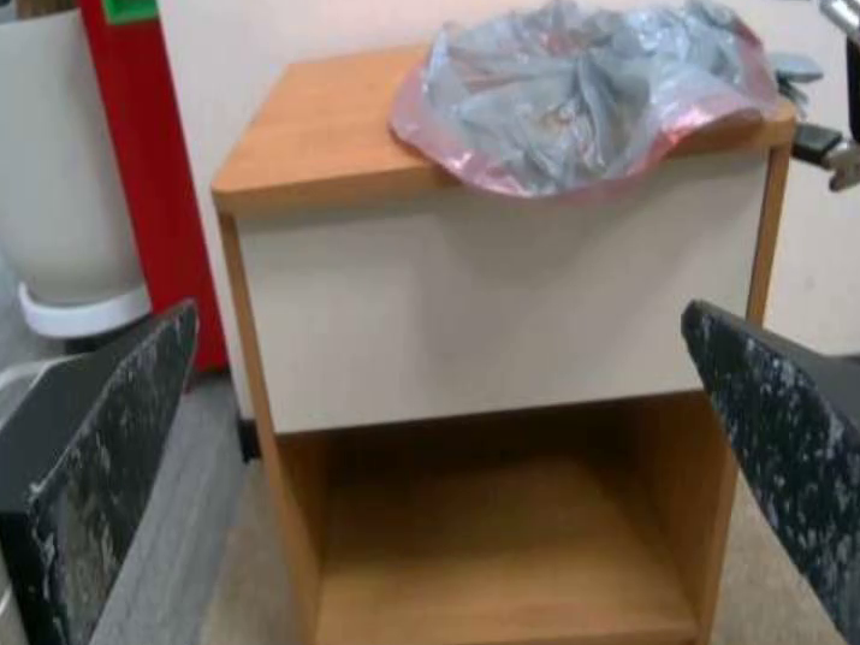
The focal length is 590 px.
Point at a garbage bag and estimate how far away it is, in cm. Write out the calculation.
Position in the image: (559, 98)
Endpoints: (401, 139), (760, 43)
Size in the image = √((760 − 401)² + (139 − 43)²) = 372 px
True size ≈ 25.9 cm
Distance from the camera = focal length × true size ÷ size in the image = 590 × 25.9 ÷ 372 = 41.1 cm
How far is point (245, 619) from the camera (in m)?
0.69
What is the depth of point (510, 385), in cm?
45.2
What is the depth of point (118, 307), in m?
1.14
